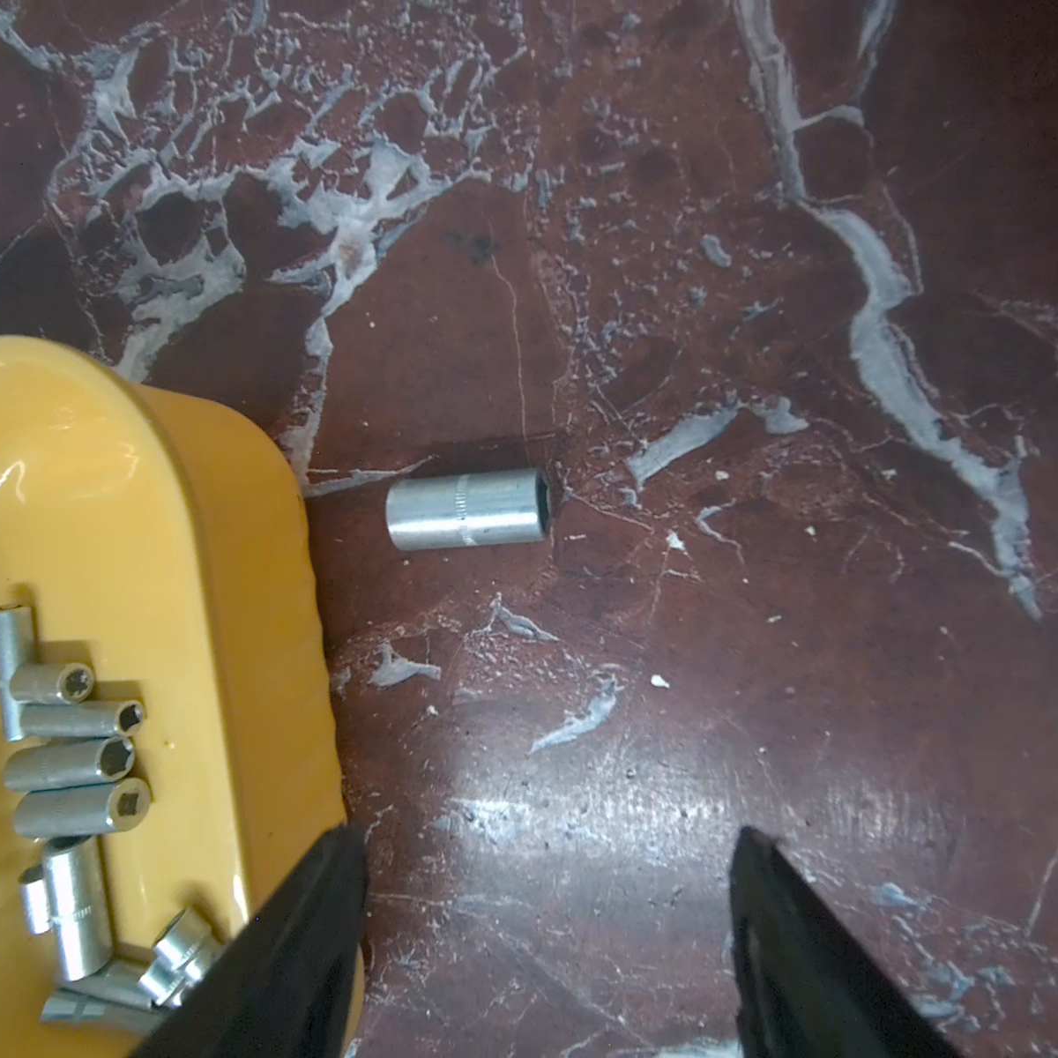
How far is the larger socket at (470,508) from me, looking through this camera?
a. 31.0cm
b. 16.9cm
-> b
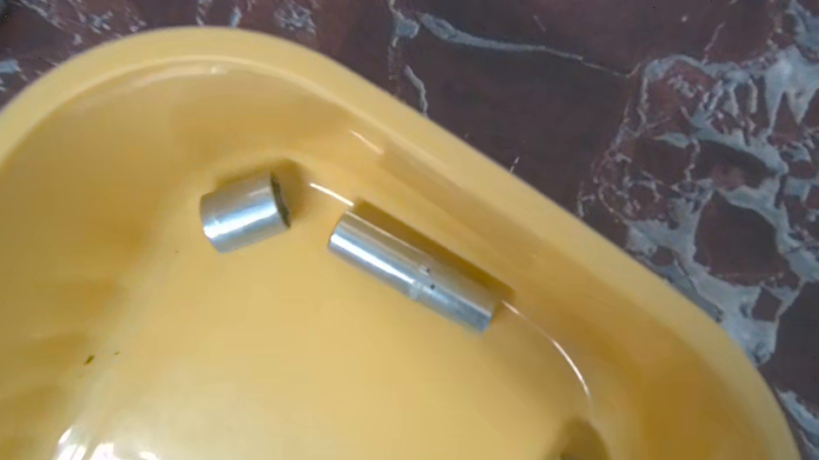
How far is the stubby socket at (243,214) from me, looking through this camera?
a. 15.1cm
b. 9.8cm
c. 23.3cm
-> a
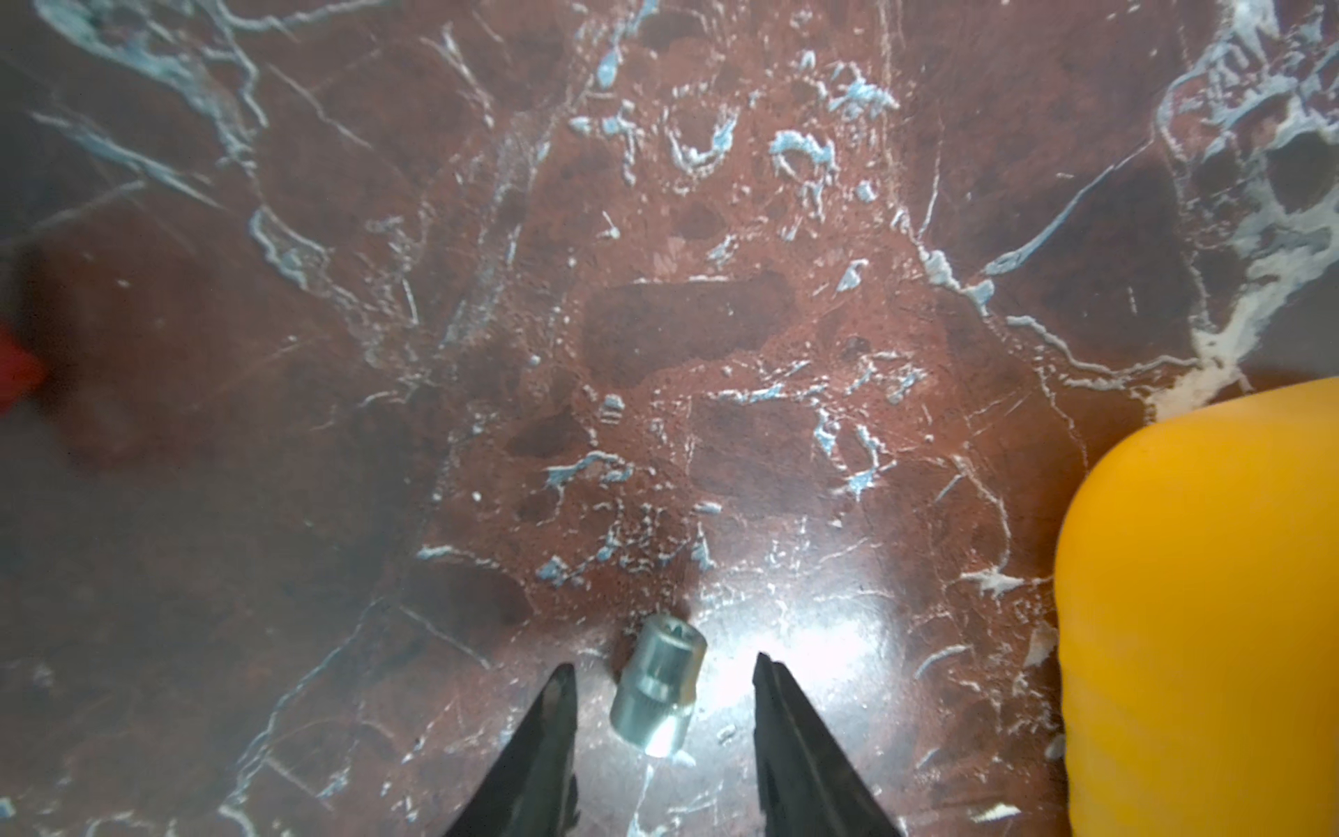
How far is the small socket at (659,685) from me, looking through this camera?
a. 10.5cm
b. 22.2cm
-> a
